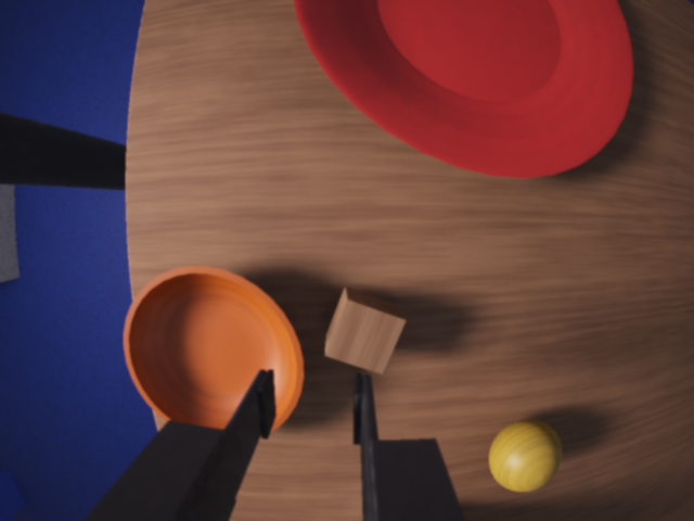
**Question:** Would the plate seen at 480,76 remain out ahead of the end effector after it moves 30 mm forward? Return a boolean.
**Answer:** True

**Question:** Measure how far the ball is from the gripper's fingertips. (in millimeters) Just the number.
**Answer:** 124

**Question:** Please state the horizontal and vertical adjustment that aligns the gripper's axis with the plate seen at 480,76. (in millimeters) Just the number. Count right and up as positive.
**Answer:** 75, 125

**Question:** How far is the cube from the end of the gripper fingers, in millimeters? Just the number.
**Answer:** 45

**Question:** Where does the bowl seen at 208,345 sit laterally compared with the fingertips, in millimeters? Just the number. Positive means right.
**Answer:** -60

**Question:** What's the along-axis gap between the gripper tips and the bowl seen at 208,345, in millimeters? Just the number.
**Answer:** 61

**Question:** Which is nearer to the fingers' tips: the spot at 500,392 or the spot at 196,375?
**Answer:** spot at 196,375

